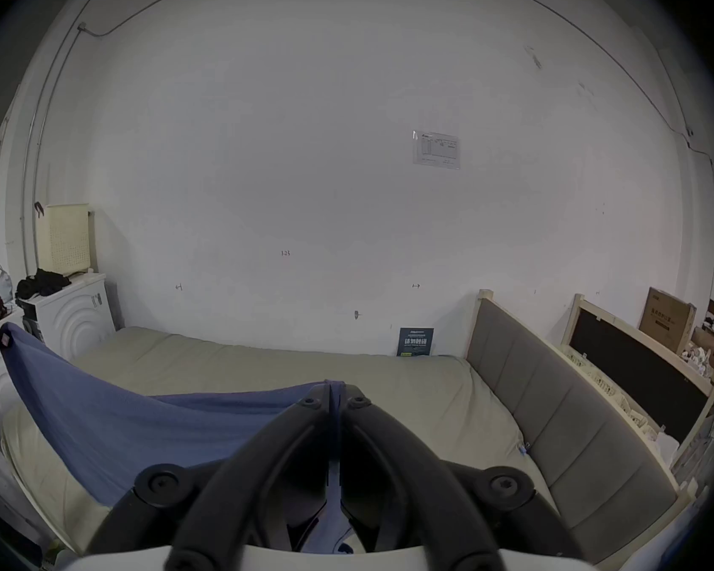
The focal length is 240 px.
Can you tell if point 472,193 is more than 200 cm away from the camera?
no

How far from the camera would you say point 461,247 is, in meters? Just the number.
1.075

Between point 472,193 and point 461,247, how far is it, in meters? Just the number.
0.265

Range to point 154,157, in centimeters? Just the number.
88.0

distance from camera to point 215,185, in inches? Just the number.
37.8

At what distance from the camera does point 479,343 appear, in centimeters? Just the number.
99.5

